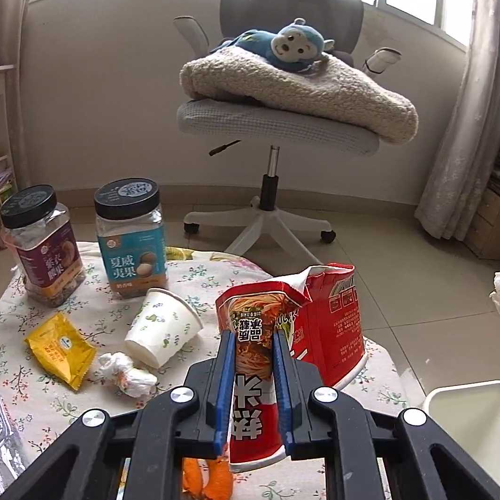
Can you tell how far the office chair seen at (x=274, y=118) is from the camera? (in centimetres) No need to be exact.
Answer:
55 centimetres
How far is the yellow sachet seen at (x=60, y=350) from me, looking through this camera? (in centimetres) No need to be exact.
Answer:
31 centimetres
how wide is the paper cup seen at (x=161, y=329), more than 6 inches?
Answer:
No
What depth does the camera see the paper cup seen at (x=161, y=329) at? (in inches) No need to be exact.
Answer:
13 inches
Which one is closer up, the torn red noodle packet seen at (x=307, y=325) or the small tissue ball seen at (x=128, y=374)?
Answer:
The torn red noodle packet
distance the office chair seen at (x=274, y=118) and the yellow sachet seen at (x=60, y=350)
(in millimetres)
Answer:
570 millimetres
